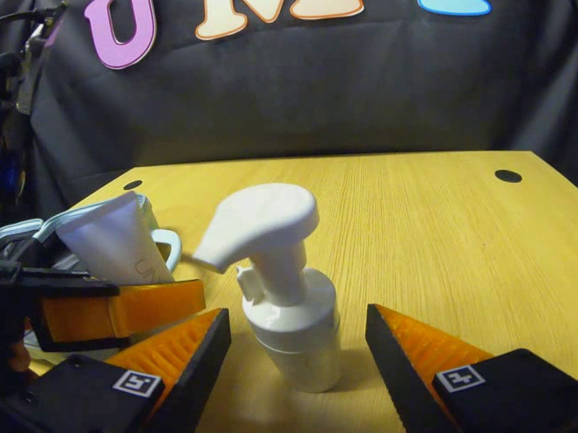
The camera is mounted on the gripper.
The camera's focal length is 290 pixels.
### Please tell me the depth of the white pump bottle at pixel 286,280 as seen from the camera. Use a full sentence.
Along the camera's viewing axis, the white pump bottle at pixel 286,280 is 11.0 centimetres out.

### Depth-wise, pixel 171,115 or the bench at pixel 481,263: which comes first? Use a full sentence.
Out of pixel 171,115 and the bench at pixel 481,263, closest to the camera is the bench at pixel 481,263.

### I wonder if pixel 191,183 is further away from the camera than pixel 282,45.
yes

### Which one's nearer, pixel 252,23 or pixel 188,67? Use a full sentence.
Out of pixel 252,23 and pixel 188,67, closest to the camera is pixel 252,23.

